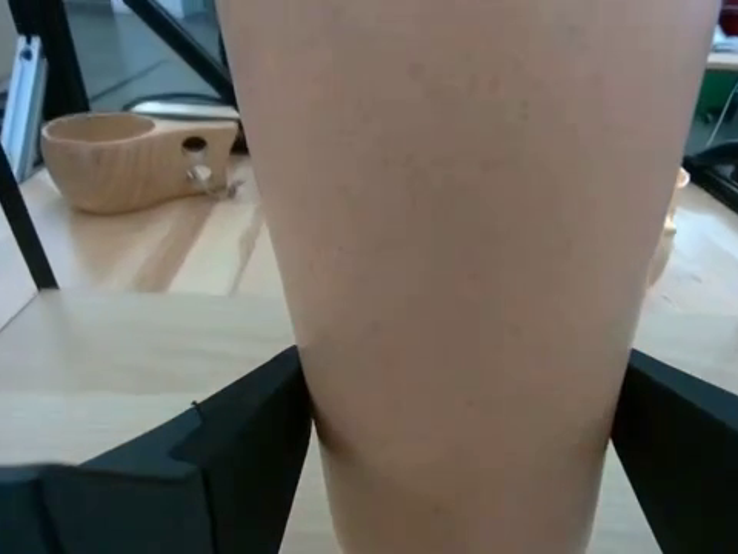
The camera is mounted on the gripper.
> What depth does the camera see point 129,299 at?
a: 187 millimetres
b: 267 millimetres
b
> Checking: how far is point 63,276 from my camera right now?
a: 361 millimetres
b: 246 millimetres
a
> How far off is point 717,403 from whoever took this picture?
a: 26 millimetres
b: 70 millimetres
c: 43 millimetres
b
